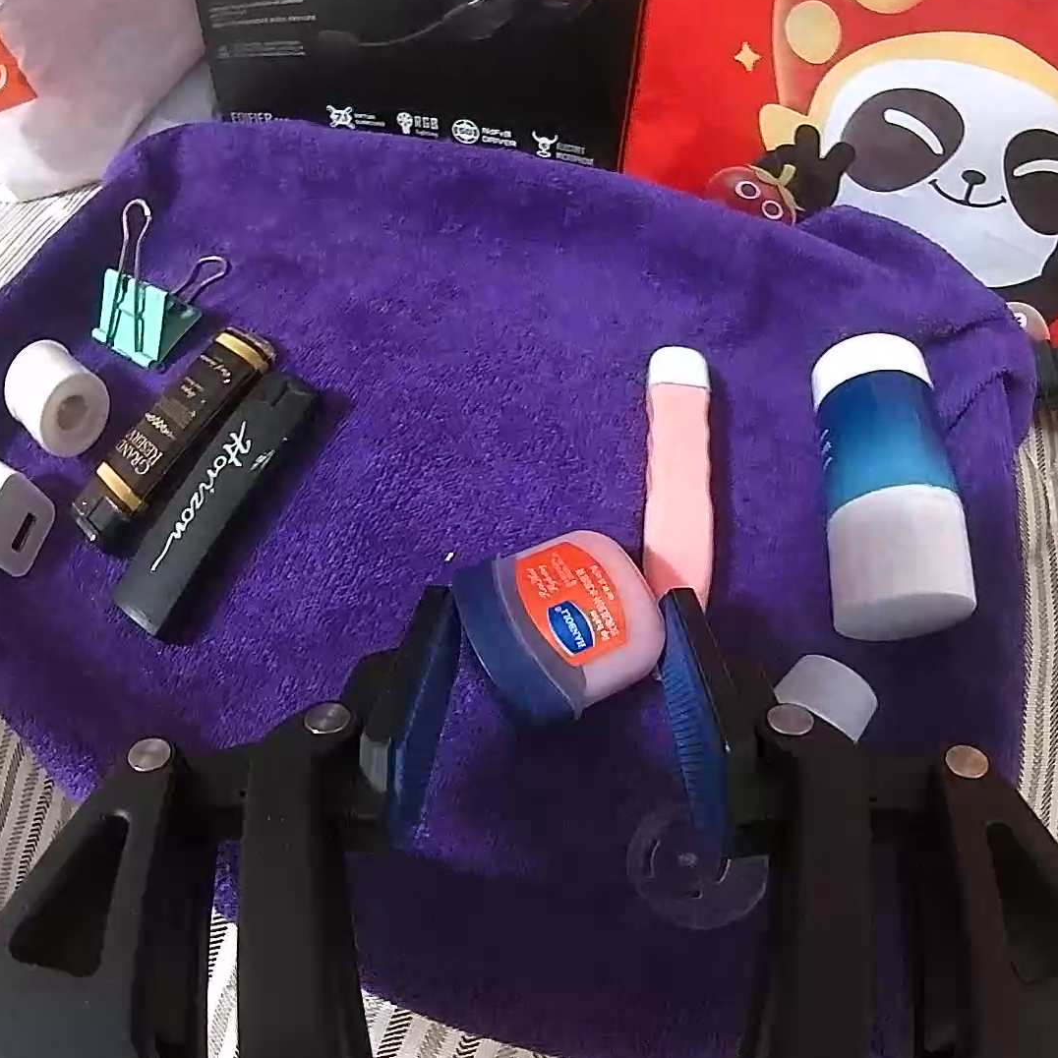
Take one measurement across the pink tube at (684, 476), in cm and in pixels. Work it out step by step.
True size ≈ 1.6 cm
Edges: (645, 476), (711, 477)
Size in the image = sqrt((711 - 645)^2 + (477 - 476)^2) = 66 px
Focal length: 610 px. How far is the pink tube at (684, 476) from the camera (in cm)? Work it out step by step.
Depth = focal length * true size / size in the image = 610 * 1.6 / 66 = 14.8 cm
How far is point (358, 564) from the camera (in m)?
0.139
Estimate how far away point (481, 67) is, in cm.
19.6
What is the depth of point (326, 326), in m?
0.179
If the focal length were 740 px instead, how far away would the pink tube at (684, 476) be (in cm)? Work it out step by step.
Depth = focal length * true size / size in the image = 740 * 1.6 / 66 = 17.9 cm
